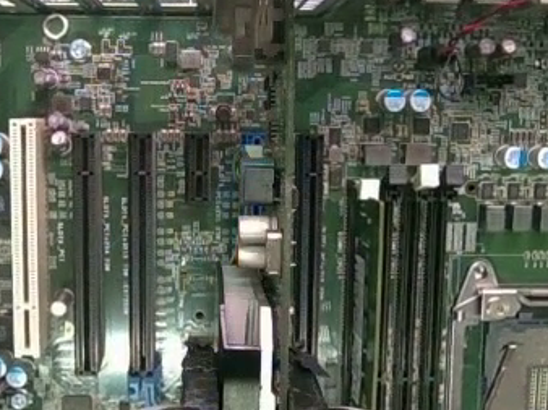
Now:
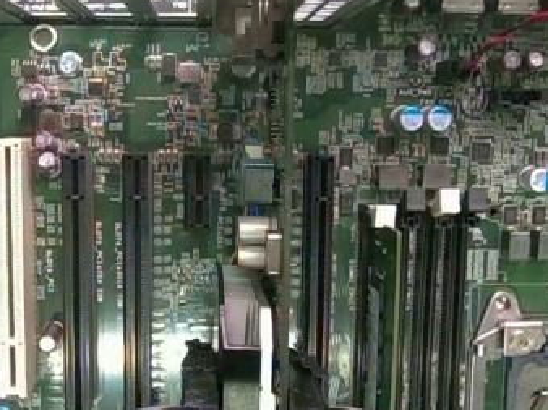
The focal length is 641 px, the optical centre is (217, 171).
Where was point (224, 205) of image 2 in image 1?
[222, 181]
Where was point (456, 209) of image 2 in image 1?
[435, 183]
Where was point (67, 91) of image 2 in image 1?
[77, 76]
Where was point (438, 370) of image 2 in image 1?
[421, 334]
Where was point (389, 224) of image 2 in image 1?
[374, 196]
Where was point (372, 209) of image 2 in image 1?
[358, 184]
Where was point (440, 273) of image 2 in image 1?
[422, 244]
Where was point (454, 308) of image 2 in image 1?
[435, 276]
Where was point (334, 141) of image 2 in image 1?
[324, 122]
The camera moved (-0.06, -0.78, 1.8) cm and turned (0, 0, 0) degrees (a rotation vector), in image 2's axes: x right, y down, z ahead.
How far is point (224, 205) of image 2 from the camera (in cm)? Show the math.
Same point in image 1: (222, 181)
Lens distortion: small
With the camera's turn undone = (222, 181) rotated by (0, 0, 0) degrees = (222, 181)
Disparity in y = 181 − 205 = -24 px
Pixels from centre = 181 − 171 = 10 px
Depth = (focal length × move down − pixels from centre × move ahead) / disparity = (641 × (-0.78) − 10 × 1.8) / (-24) = (-499.98 − 18) / (-24) = -517.98 / (-24) = 21.6 cm
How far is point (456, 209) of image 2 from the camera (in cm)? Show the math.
Same point in image 1: (435, 183)
Lens distortion: small
With the camera's turn undone = (435, 183) rotated by (0, 0, 0) degrees = (435, 183)
Disparity in y = 183 − 209 = -26 px
Pixels from centre = 183 − 171 = 12 px
Depth = (focal length × move down − pixels from centre × move ahead) / disparity = (641 × (-0.78) − 12 × 1.8) / (-26) = (-499.98 − 21.6) / (-26) = -521.58 / (-26) = 20.1 cm
